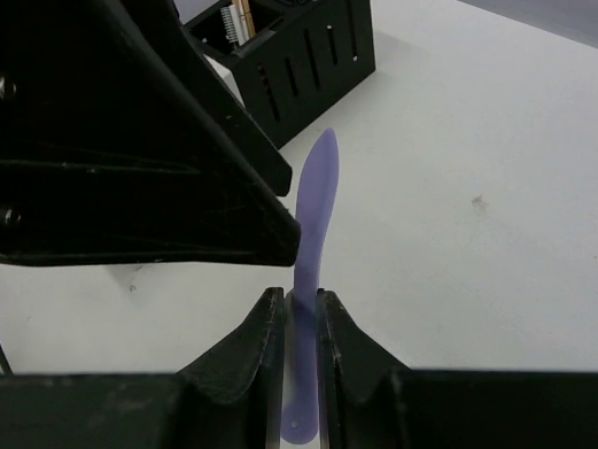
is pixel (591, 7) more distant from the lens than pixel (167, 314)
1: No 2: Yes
2
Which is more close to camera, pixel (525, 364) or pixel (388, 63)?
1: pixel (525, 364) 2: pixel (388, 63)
1
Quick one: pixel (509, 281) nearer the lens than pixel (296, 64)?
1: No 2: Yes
2
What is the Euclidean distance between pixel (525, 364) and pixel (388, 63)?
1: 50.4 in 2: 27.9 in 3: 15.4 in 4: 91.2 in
3
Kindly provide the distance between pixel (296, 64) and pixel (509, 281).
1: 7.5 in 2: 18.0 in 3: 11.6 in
3
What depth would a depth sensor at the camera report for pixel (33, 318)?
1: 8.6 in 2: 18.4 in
2
